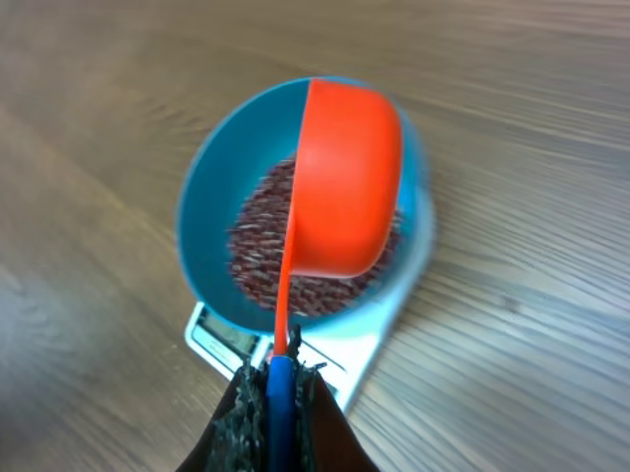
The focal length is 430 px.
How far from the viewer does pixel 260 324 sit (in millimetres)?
262

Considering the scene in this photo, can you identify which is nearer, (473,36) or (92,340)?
(473,36)

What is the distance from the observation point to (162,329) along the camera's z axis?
399 mm

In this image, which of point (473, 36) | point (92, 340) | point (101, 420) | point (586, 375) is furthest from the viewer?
point (92, 340)

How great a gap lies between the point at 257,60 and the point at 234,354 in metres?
0.303

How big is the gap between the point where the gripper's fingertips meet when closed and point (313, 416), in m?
0.026

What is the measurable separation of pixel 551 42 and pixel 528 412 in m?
0.267

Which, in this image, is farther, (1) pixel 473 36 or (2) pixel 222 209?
(1) pixel 473 36

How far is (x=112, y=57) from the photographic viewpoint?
56.6cm

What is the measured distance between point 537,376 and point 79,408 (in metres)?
0.409

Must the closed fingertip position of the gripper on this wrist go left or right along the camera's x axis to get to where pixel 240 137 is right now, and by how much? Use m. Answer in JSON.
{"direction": "left", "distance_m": 0.049}

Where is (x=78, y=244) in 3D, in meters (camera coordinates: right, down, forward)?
(-0.278, 0.010, 0.483)

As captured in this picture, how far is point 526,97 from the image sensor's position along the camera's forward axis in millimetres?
325

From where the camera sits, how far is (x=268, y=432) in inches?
2.52

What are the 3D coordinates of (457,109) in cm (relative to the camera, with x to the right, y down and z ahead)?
(11.3, -10.1, 34.4)

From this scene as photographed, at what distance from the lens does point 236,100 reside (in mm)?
445

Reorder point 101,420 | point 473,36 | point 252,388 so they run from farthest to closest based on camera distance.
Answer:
point 101,420 > point 473,36 > point 252,388

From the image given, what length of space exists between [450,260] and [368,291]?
73 mm

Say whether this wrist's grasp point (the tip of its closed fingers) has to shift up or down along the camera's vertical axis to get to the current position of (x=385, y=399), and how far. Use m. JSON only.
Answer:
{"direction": "down", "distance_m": 0.081}

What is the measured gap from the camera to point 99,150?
0.517m

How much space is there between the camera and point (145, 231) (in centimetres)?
44.4

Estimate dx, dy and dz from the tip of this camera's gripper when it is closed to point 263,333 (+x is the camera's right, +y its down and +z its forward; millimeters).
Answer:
(-25, 22, 149)

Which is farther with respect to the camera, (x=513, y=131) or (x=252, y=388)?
(x=513, y=131)

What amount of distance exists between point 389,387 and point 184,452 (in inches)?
7.32

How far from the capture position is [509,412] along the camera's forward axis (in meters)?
0.272

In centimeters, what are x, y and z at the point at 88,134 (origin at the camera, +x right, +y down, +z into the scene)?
(-29.4, -13.2, 53.5)

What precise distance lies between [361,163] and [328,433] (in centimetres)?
7.6
